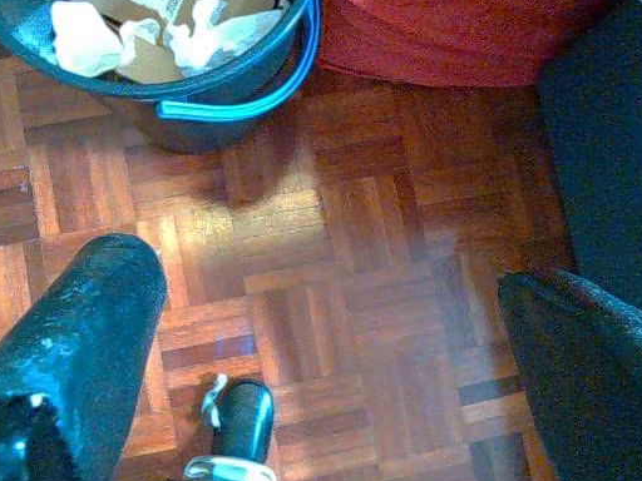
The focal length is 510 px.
Input: Give me the depth of the spot at (227, 10). Use mm.
Output: 490 mm
Input: For this image, determine the depth of the spot at (455, 401). Use mm.
Output: 662 mm
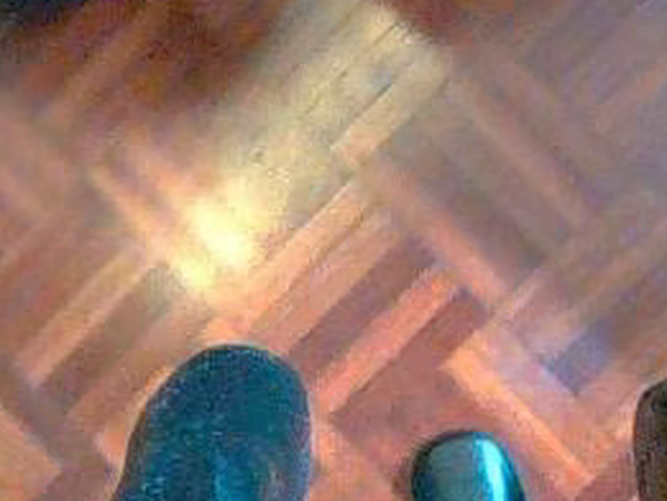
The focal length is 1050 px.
Input: Give me the depth of the wood floor seen at (417, 95). Use mm.
Output: 668 mm
Input: For this image, determine the depth of the spot at (100, 180). Use mm.
Output: 689 mm
